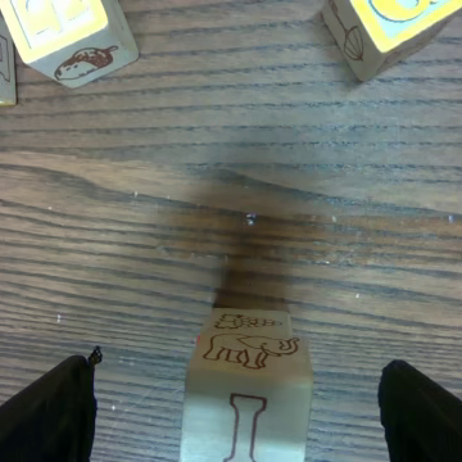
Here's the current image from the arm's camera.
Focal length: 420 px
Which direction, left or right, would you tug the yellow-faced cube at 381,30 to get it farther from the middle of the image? right
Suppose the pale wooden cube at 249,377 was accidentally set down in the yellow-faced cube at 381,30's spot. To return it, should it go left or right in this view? left
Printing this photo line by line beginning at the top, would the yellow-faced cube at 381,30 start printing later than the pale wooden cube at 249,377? no
